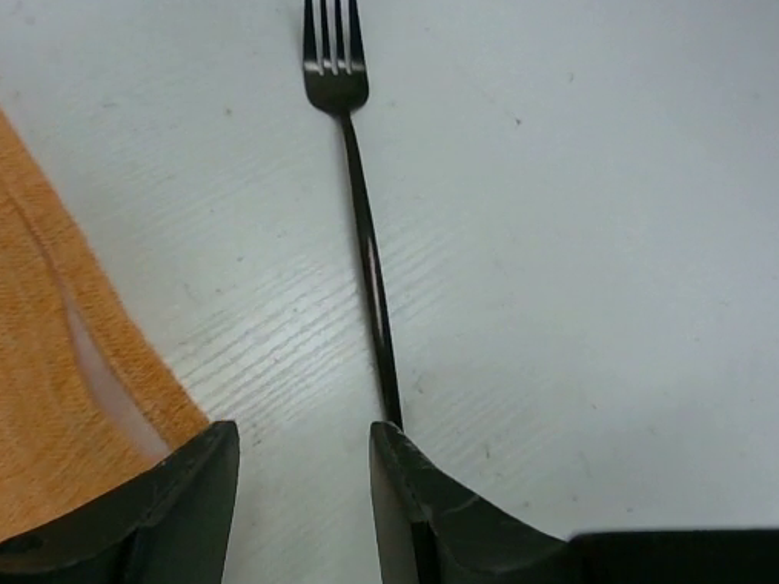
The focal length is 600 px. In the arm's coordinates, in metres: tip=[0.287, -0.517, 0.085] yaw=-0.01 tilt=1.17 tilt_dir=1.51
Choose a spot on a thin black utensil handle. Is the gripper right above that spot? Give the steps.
Thin black utensil handle: pixel (360, 202)
Going straight down, the gripper lands at: (296, 465)
Error right in the picture: about 0.023 m
Error up in the picture: about 0.101 m
Picture right, in the arm's axes = (cos(yaw), sin(yaw)) = (cos(-0.01), sin(-0.01)) = (1.000, -0.010)
Picture up, in the arm's axes = (-sin(yaw), cos(yaw)) = (0.010, 1.000)
Move = error right * picture right + error up * picture up = 0.023 * (1.000, -0.010) + 0.101 * (0.010, 1.000) = (0.024, 0.101) m
Target = tip + move = (0.287, -0.517) + (0.024, 0.101) = (0.311, -0.416) m
Length of the move = sqrt(0.024^2 + 0.101^2) = 0.104 m
Lined up (within 0.02 m)? 0.104 >= 0.02, so no
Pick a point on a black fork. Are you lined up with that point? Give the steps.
Black fork: pixel (337, 83)
Going straight down, the gripper lands at: (296, 465)
Error right in the picture: about 0.013 m
Error up in the picture: about 0.156 m
Picture right, in the arm's axes = (cos(yaw), sin(yaw)) = (cos(-0.01), sin(-0.01)) = (1.000, -0.010)
Picture up, in the arm's axes = (-sin(yaw), cos(yaw)) = (0.010, 1.000)
Move = error right * picture right + error up * picture up = 0.013 * (1.000, -0.010) + 0.156 * (0.010, 1.000) = (0.015, 0.156) m
Target = tip + move = (0.287, -0.517) + (0.015, 0.156) = (0.302, -0.361) m
Length of the move = sqrt(0.015^2 + 0.156^2) = 0.157 m
Lined up (within 0.02 m)? 0.157 >= 0.02, so no
